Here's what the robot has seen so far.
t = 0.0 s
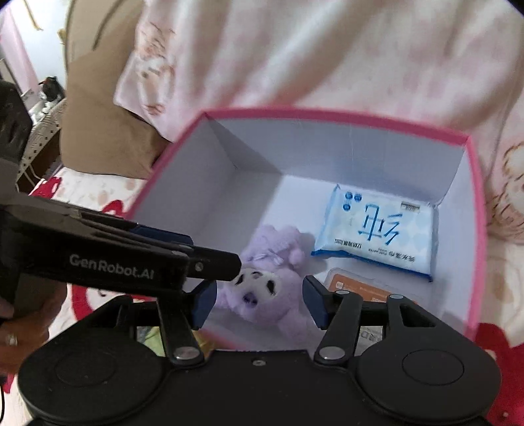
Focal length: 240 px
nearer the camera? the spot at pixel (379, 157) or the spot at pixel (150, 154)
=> spot at pixel (379, 157)
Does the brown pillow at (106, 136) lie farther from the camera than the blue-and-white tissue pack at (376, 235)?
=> Yes
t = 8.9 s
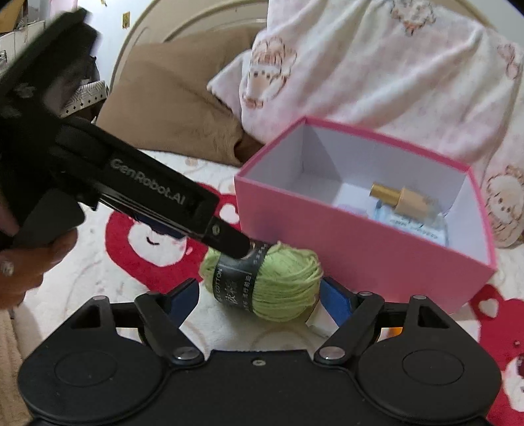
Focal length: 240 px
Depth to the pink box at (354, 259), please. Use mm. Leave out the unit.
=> 235
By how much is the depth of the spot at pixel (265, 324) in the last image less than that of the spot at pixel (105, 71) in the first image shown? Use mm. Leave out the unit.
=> 114
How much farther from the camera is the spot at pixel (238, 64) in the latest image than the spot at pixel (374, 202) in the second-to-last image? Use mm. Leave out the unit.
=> 187
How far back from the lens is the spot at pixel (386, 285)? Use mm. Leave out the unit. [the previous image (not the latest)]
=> 201
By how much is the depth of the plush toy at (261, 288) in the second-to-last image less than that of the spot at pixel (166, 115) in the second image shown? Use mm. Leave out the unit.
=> 307
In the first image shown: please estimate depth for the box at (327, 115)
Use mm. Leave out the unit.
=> 210
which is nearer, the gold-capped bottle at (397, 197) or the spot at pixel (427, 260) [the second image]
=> spot at pixel (427, 260)
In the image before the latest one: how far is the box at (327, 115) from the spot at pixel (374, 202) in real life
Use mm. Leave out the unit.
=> 100
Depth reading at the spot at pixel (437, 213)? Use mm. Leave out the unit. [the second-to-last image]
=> 221
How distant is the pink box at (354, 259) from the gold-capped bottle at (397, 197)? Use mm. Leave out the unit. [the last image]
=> 154
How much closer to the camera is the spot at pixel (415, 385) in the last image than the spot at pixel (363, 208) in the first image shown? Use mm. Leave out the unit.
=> 202
